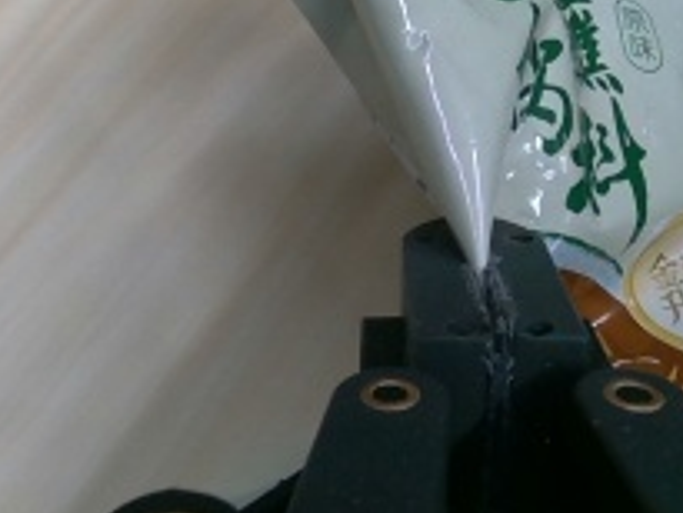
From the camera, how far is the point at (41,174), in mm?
176 mm
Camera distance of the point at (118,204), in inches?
6.9 in
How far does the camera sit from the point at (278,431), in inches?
6.3 in
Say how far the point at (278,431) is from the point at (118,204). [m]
0.066 m
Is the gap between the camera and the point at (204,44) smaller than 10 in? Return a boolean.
True
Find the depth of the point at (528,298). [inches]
3.4 in
